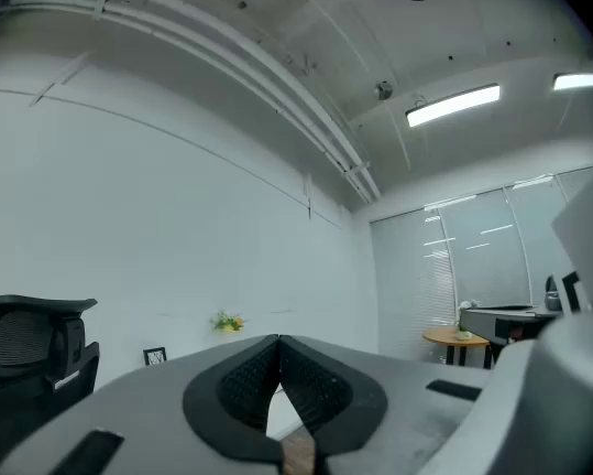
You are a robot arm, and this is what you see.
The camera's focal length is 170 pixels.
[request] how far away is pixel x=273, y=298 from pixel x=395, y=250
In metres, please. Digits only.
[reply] 2.23
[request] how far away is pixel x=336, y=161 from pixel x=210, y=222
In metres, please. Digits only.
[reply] 1.72
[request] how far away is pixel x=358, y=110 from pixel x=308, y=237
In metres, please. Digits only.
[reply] 2.28
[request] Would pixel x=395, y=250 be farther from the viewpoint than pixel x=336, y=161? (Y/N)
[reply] Y
